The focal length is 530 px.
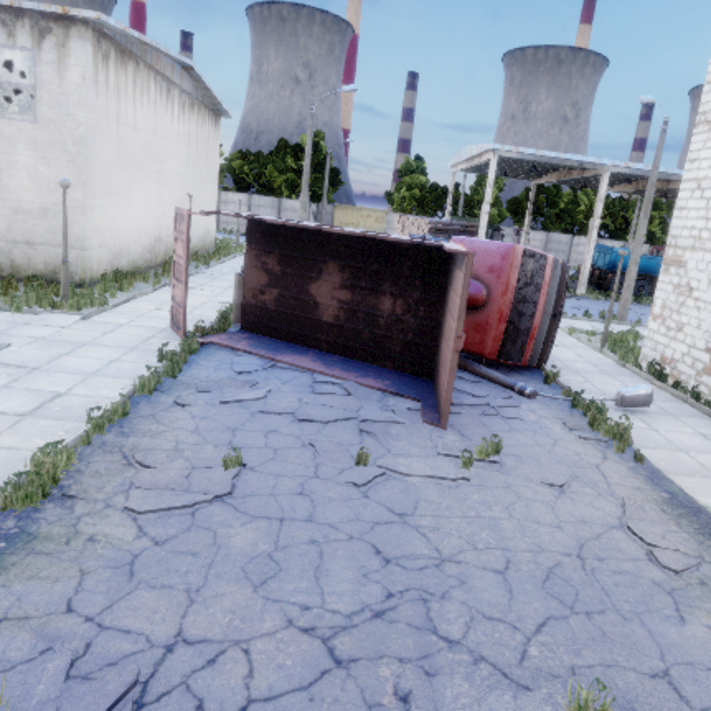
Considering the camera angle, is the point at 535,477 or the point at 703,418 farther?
the point at 703,418

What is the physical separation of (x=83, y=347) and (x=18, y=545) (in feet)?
23.1

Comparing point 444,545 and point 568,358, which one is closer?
point 444,545

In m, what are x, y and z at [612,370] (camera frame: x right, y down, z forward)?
(7.44, 0.40, 14.85)

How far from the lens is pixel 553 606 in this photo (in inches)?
208

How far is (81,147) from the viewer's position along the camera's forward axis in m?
16.3

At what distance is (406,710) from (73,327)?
39.3 ft

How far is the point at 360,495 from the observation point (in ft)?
22.8

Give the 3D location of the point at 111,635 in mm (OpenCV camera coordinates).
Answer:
(-1959, 2254, 4499)

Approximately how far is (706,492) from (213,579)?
7345mm

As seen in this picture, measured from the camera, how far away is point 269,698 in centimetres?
407

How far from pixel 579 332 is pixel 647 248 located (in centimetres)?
4645

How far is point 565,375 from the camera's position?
13757mm

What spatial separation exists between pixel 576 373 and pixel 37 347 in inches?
508

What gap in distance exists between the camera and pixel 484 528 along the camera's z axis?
6476 millimetres

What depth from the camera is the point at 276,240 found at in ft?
42.7

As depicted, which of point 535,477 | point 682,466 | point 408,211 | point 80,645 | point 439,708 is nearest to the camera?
point 439,708

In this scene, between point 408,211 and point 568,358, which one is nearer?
point 568,358

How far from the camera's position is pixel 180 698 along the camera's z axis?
4.02m

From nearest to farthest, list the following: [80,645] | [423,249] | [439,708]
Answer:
[439,708] → [80,645] → [423,249]

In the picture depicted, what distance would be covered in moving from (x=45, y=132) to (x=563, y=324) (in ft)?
64.3

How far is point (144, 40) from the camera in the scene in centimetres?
1801

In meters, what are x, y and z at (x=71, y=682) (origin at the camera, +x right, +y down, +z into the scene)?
(-2.05, 2.36, 4.08)
